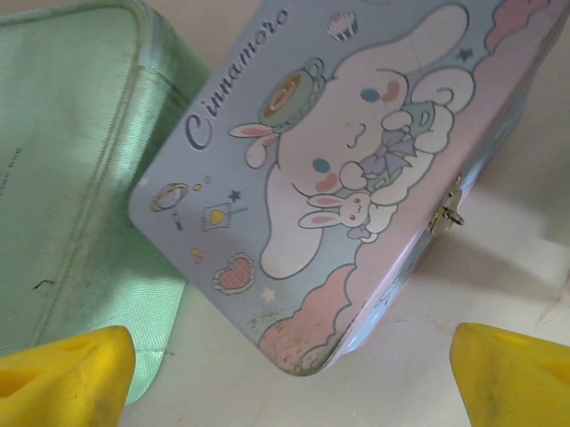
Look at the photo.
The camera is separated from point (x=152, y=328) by 215 millimetres.
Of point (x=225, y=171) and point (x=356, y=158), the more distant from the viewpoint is point (x=225, y=171).
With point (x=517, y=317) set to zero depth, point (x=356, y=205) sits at -32 millimetres.
